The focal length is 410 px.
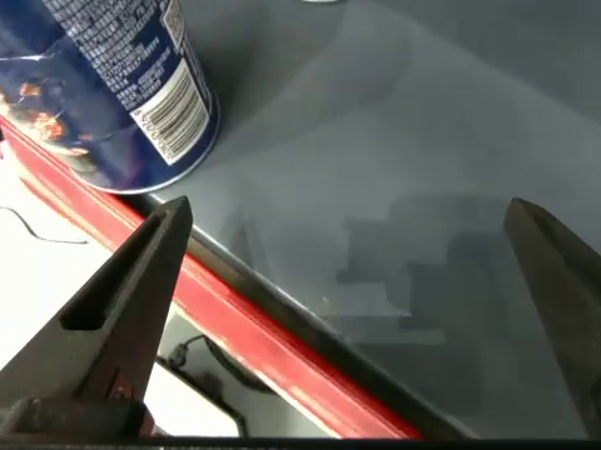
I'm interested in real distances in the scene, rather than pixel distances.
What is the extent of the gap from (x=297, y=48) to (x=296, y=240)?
87 millimetres

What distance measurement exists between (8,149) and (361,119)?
0.517 feet

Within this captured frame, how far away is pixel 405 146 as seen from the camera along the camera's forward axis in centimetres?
16.2

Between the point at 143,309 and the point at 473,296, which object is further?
the point at 473,296

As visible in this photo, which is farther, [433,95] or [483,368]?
[433,95]

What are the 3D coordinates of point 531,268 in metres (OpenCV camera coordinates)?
(0.060, 0.011, 0.106)

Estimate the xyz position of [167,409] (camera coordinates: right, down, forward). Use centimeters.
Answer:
(-26.3, 36.7, 83.1)

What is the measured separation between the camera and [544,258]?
9.9cm

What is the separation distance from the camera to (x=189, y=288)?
0.498ft

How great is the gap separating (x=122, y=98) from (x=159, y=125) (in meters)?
0.019

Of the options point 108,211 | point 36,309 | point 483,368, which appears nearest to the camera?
point 483,368

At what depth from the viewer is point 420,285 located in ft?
0.470

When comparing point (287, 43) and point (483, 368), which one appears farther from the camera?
point (287, 43)

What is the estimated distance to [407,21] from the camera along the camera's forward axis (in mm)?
182

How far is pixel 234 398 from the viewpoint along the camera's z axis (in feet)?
3.185

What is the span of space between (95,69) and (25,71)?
1.5 cm

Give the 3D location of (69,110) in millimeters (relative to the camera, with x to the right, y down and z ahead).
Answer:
(-61, -30, 112)

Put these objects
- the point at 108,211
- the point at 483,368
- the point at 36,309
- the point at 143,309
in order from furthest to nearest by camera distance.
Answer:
the point at 36,309 → the point at 108,211 → the point at 483,368 → the point at 143,309

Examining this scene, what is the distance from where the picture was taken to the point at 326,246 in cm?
14.9

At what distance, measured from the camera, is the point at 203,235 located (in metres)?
0.153

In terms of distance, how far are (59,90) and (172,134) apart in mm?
40

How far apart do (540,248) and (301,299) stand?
76mm

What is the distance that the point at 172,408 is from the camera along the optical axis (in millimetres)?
834
